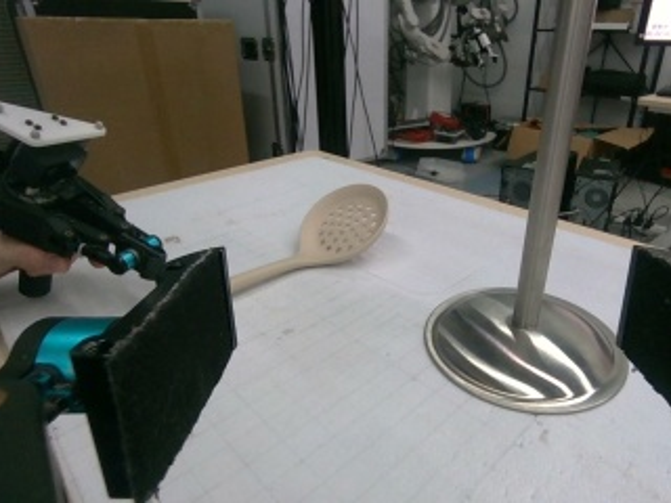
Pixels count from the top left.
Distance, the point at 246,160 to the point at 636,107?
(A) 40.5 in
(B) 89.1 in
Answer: B
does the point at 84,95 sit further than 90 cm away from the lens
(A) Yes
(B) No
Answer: A
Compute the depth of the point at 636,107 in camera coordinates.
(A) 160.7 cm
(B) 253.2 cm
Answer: B
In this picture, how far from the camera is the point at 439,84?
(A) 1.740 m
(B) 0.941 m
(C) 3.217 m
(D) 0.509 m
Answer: C
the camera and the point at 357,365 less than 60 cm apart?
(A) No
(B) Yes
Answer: B
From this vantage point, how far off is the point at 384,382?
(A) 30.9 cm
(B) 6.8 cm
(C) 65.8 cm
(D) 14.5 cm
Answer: A
